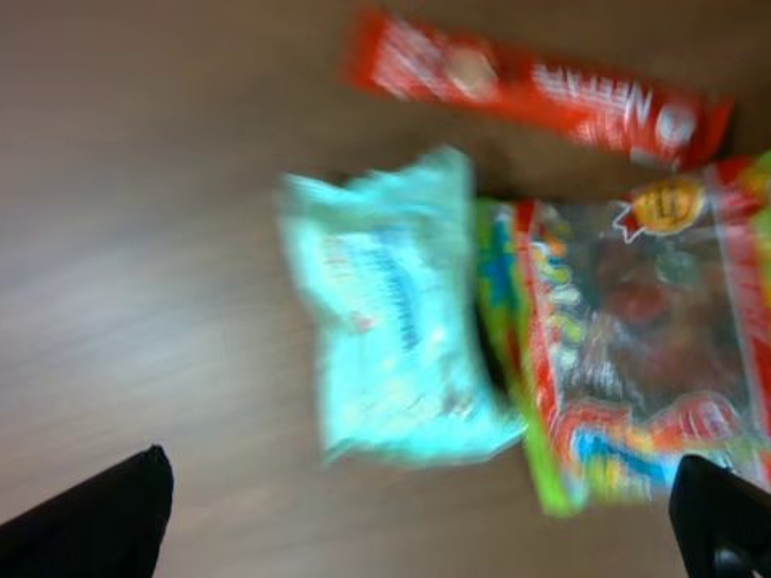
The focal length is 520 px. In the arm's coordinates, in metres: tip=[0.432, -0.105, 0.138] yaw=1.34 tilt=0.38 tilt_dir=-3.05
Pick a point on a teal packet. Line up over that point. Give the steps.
Teal packet: pixel (378, 233)
Where the gripper would land: (459, 353)
Offset right in the image ≈ -0.034 m
Offset up in the image ≈ 0.049 m
Image right, in the arm's axes = (cos(yaw), sin(yaw)) = (cos(1.34), sin(1.34)) = (0.229, 0.973)
Image up, in the arm's axes = (-sin(yaw), cos(yaw)) = (-0.973, 0.229)
Move = offset right * image right + offset up * image up = -0.034 * (0.229, 0.973) + 0.049 * (-0.973, 0.229) = (-0.055, -0.022) m
New position = tip + move = (0.432, -0.105) + (-0.055, -0.022) = (0.377, -0.127) m
Distance to move = sqrt((-0.055)^2 + (-0.022)^2) = 0.059 m
Already lined up (within 0.02 m)? 0.059 >= 0.02, so no
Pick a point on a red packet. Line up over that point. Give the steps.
Red packet: pixel (638, 118)
Where the gripper would land: (459, 353)
Offset right in the image ≈ 0.075 m
Offset up in the image ≈ 0.099 m
Image right, in the arm's axes = (cos(yaw), sin(yaw)) = (cos(1.34), sin(1.34)) = (0.229, 0.973)
Image up, in the arm's axes = (-sin(yaw), cos(yaw)) = (-0.973, 0.229)
Move = offset right * image right + offset up * image up = 0.075 * (0.229, 0.973) + 0.099 * (-0.973, 0.229) = (-0.079, 0.096) m
New position = tip + move = (0.432, -0.105) + (-0.079, 0.096) = (0.353, -0.009) m
Distance to move = sqrt((-0.079)^2 + 0.096^2) = 0.124 m
Already lined up (within 0.02 m)? 0.124 >= 0.02, so no
